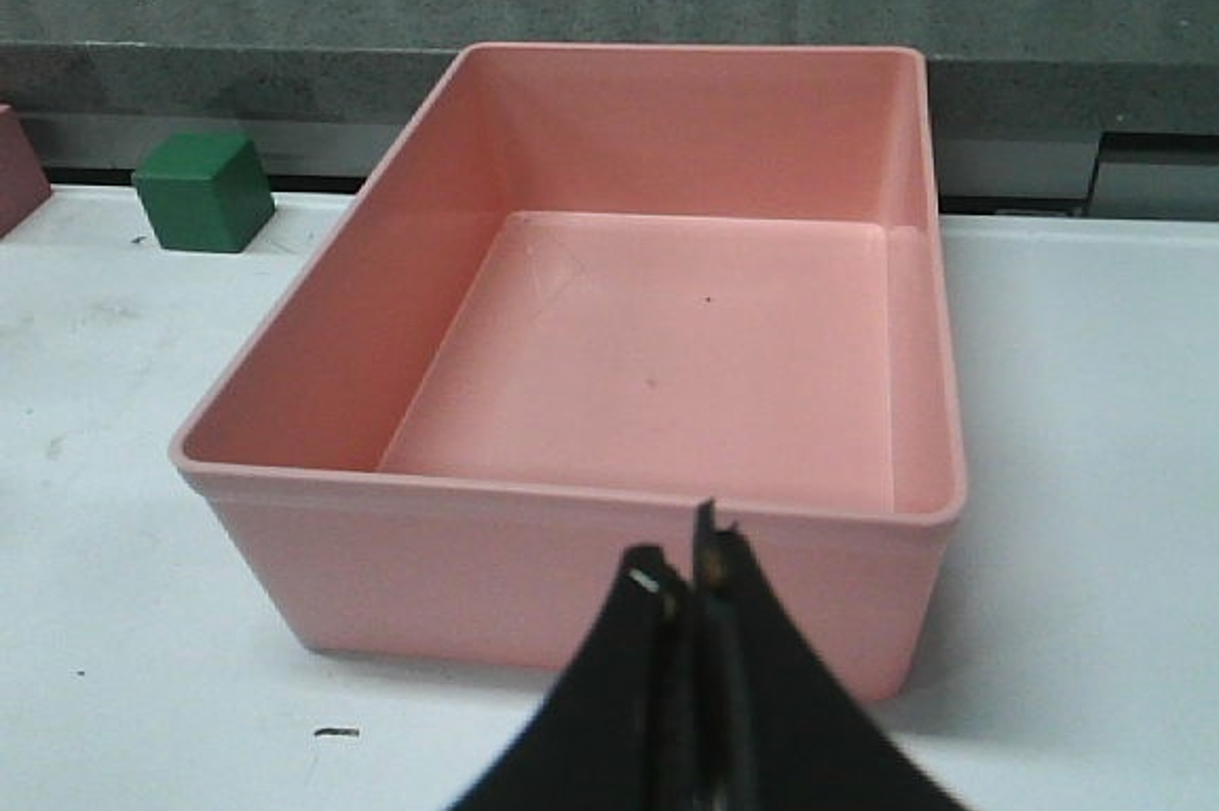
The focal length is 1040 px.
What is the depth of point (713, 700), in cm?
9.0
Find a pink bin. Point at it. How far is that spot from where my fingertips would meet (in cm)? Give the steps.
Where the fingertips would meet: pixel (696, 622), depth: about 11.7 cm
Pink bin: pixel (630, 286), depth: about 54.5 cm
Forward = object depth - fingertip depth = 54.5 - 11.7 = 42.8 cm
Right of the fingertips: about -2.3 cm
Down from the fingertips: about -5.8 cm
Total distance = sqrt(forward^2 + right^2 + down^2) = sqrt(42.8^2 + (-2.3)^2 + (-5.8)^2) = 43.3 cm
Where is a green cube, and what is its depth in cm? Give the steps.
Location: (203, 191)
Opposite edges: (181, 133), (229, 253)
Apparent size = sqrt((229 - 181)^2 + (253 - 133)^2) = 129 px
True size: about 7.5 cm
Distance = focal length * true size / apparent size = 1040 * 7.5 / 129 = 60.5 cm
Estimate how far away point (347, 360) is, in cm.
42.0
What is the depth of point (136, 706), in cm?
36.8
